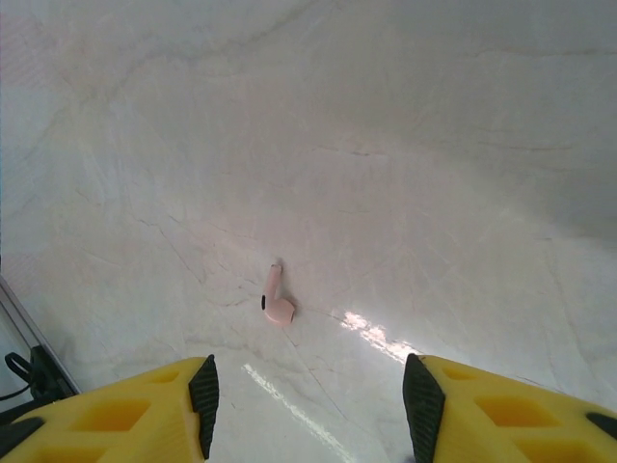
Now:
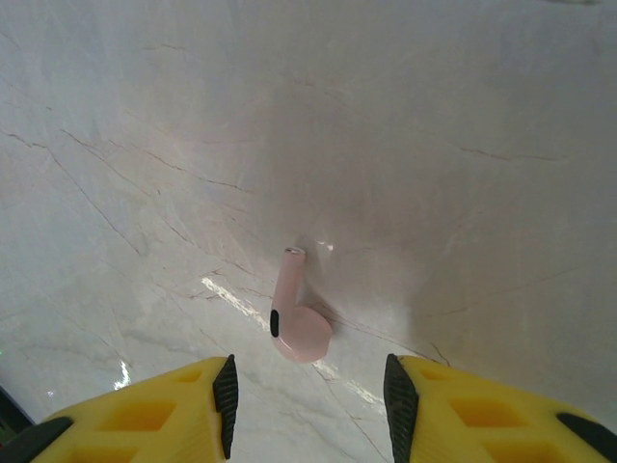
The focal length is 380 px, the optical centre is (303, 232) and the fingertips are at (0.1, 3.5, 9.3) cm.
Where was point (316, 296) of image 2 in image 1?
[288, 292]
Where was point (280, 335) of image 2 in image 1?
[266, 309]
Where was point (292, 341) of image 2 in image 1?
[272, 314]
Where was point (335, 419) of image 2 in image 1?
[302, 373]
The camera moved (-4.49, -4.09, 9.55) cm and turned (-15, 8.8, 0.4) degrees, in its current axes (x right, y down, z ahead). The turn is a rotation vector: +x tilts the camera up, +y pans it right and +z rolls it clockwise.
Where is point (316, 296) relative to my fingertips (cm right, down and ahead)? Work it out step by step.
Same point in image 1: (288, 292)
Lens distortion: small
Corrected for the turn = (288, 292) rotated by (15, -8.8, -0.4) degrees = (229, 192)
Parallax in y = 192 − 296 = -104 px
Pixels from centre = 192 − 232 = -40 px
Depth = (focal length × move down − pixels from centre × move ahead) ÷ parallax = (380 × (-4.09) − (-40) × 9.55) ÷ (-104) = (-1554.2 − (-382)) ÷ (-104) = -1172.2 ÷ (-104) = 11.3 cm
Right of the camera = (x − centre x) × depth ÷ focal length = (316 − 303) × 11.3 ÷ 380 = 0.4 cm
Down from the camera = (y − centre y) × depth ÷ focal length = (296 − 232) × 11.3 ÷ 380 = 1.9 cm
From the fingertips = (right, down, depth) − fingertips = (0.4, 1.9, 11.3) − (0.1, 3.5, 9.3) = (0.3, -1.6, 2.0) cm
Between the fingers? no
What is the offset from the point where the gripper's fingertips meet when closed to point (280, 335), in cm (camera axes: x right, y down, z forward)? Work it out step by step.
Same point in image 1: (266, 309)
Lens distortion: small
Corrected for the turn = (266, 309) rotated by (15, -8.8, -0.4) degrees = (207, 209)
Parallax in y = 209 − 335 = -126 px
Pixels from centre = 209 − 232 = -23 px
Depth = (focal length × move down − pixels from centre × move ahead) ÷ parallax = (380 × (-4.09) − (-23) × 9.55) ÷ (-126) = (-1554.2 − (-219.65)) ÷ (-126) = -1334.55 ÷ (-126) = 10.6 cm
Right of the camera = (x − centre x) × depth ÷ focal length = (280 − 303) × 10.6 ÷ 380 = -0.6 cm
Down from the camera = (y − centre y) × depth ÷ focal length = (335 − 232) × 10.6 ÷ 380 = 2.9 cm
From the fingertips = (right, down, depth) − fingertips = (-0.6, 2.9, 10.6) − (0.1, 3.5, 9.3) = (-0.7, -0.6, 1.3) cm
Between the fingers? maybe
